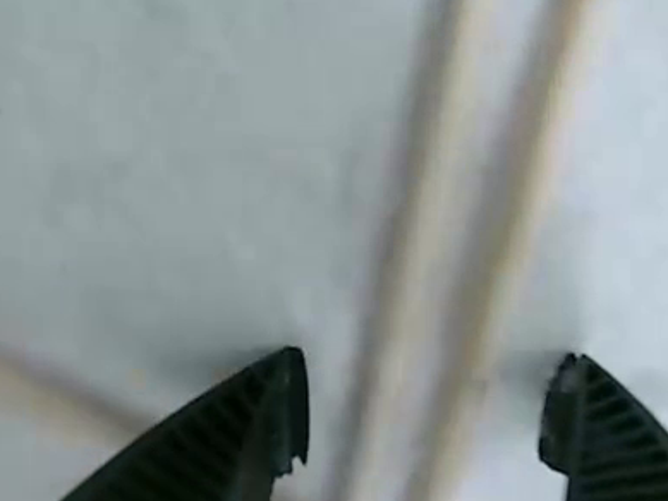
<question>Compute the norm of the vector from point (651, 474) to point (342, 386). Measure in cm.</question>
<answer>Looks like 5.7 cm.</answer>
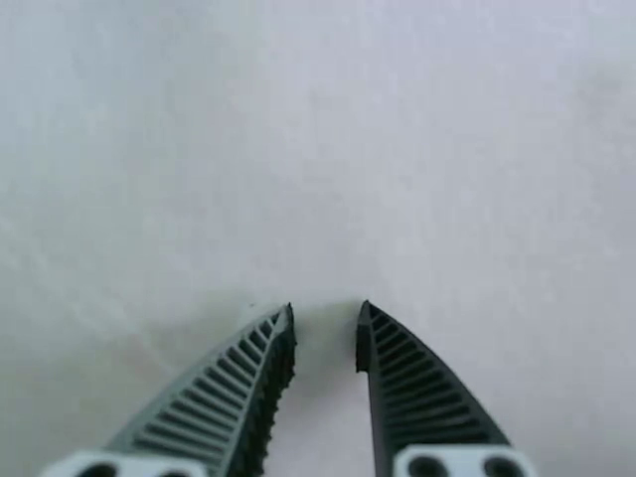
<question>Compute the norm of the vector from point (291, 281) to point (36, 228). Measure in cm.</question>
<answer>Looks like 7.9 cm.</answer>
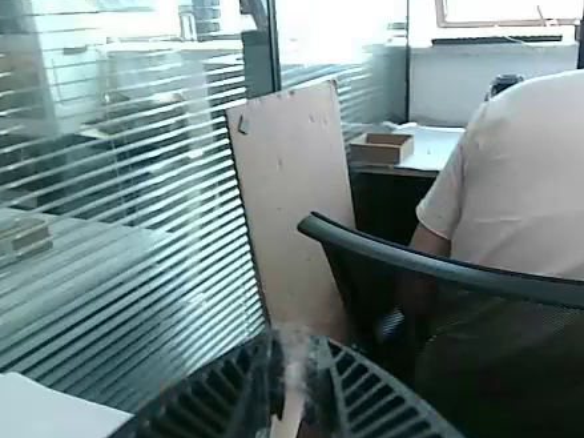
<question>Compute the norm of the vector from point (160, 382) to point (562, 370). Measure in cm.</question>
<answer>Looks like 75.0 cm.</answer>
